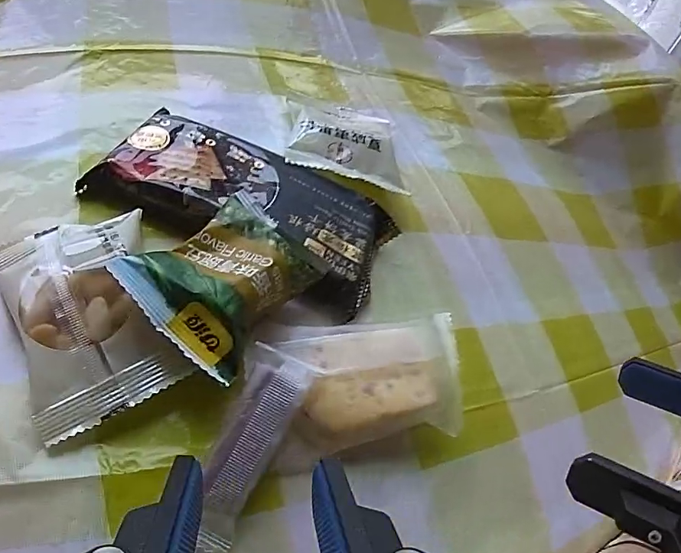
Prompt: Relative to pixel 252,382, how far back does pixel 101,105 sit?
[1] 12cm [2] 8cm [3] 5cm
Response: 2

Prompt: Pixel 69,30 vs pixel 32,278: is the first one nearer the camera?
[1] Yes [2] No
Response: 2

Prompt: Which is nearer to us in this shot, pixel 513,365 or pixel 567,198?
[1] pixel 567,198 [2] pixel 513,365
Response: 2

